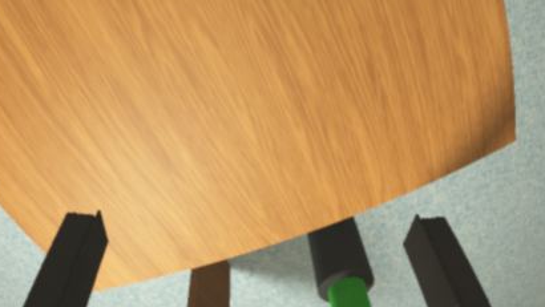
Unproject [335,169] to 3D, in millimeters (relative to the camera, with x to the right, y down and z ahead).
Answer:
(75, 19, 440)

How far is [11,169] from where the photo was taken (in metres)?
0.402

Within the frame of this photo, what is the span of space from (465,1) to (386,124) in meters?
0.163

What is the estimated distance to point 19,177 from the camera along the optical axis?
41.0 cm

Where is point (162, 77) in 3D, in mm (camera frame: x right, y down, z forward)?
(-109, -76, 357)

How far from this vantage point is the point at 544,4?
3.975 feet

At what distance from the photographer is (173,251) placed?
0.498 meters

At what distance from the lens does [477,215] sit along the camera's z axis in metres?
1.834

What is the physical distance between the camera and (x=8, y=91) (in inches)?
13.50

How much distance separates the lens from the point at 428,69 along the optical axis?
379 millimetres

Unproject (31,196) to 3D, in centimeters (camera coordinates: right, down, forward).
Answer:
(-32.2, 6.4, 42.8)

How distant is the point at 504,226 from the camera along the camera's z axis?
1.928 metres

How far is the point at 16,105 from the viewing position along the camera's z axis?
0.354 m
